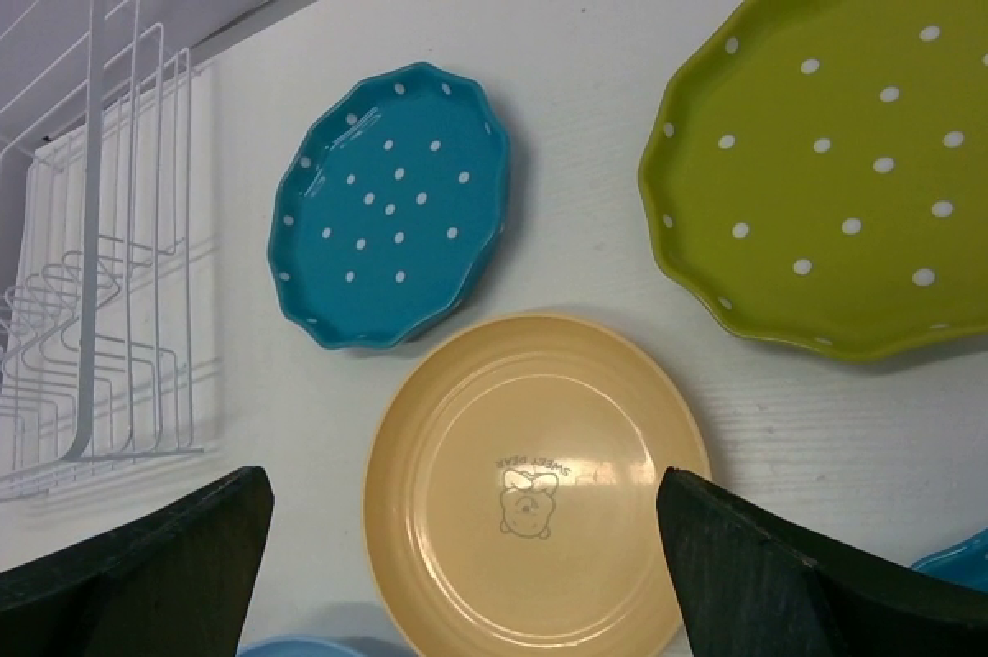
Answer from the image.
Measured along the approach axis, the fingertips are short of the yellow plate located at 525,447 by 13.0 cm.
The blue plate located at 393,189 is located 32.9 cm from the end effector's fingertips.
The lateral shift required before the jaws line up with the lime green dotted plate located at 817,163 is 16.6 cm right.
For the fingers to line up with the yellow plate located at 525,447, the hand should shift 3.5 cm right.
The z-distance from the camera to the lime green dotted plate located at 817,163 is 29.9 cm.
